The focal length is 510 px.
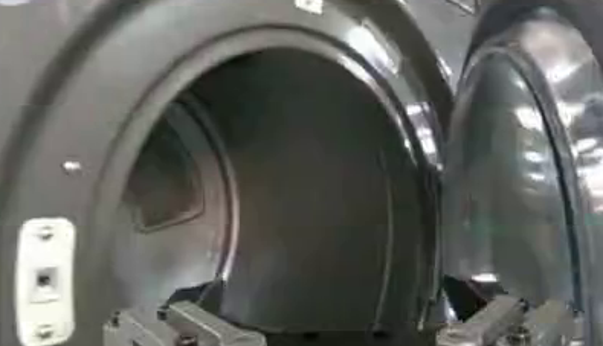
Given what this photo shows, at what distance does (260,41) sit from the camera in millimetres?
469

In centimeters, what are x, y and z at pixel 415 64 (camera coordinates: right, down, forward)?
(13.8, -13.1, 60.2)

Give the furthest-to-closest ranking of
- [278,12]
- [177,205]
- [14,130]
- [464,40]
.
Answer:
[177,205] → [464,40] → [278,12] → [14,130]

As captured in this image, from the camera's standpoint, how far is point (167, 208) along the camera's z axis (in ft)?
3.64

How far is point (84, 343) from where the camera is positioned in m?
0.36

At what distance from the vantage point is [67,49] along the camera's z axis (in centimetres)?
34.5

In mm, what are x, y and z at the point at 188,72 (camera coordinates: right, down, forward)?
(-93, -83, 417)

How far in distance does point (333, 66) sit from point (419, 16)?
0.14 meters

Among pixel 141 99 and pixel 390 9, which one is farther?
pixel 390 9

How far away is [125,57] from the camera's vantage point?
37.7 centimetres

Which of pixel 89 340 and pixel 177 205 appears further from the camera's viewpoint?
pixel 177 205

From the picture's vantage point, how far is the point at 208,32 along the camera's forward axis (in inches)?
16.84

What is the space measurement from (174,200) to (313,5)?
0.71m

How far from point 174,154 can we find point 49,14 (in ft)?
2.60

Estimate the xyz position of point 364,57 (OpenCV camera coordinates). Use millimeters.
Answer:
(70, -131, 564)

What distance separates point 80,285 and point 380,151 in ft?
1.39

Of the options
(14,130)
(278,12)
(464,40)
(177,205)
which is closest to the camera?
(14,130)

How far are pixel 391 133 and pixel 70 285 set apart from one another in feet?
1.33

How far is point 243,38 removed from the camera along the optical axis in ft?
1.49

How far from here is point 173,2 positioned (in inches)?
15.80

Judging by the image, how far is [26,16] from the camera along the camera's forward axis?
0.33 m

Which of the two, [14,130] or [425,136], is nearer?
[14,130]

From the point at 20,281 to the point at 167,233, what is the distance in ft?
2.58
